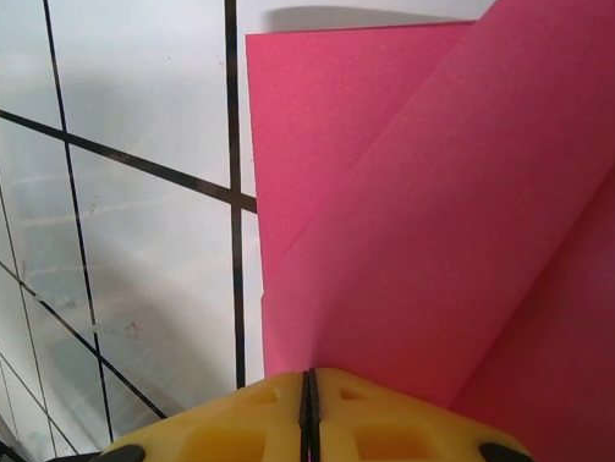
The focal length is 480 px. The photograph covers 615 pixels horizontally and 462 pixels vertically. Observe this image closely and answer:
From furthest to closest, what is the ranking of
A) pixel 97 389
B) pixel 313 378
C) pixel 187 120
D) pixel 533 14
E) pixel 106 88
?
pixel 97 389 → pixel 106 88 → pixel 187 120 → pixel 313 378 → pixel 533 14

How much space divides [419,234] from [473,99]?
0.87 inches

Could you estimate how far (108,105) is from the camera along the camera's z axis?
151mm

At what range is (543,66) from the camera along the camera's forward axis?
0.062 meters

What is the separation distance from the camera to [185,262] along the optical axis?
0.471ft

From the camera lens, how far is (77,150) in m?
0.176

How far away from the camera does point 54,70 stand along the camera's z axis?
171 millimetres

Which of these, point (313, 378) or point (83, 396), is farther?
point (83, 396)

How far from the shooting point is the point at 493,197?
7.0 centimetres

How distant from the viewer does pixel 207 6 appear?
0.351 feet

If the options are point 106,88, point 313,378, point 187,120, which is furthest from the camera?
point 106,88

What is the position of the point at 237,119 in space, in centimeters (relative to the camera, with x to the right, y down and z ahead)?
(-1.6, -2.6, 11.0)

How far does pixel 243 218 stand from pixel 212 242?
17mm

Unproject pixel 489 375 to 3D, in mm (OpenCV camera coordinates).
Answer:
(31, 24, 83)

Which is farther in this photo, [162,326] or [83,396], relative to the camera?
[83,396]

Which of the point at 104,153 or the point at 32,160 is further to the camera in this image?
the point at 32,160

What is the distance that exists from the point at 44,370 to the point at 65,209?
146 millimetres

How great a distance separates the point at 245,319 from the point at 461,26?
0.296 ft

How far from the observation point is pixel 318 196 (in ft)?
0.308

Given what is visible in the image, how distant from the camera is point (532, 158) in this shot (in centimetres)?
6.6

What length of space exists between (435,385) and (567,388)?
0.81 inches

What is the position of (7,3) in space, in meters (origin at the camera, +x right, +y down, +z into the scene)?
(-0.119, -0.090, 0.185)
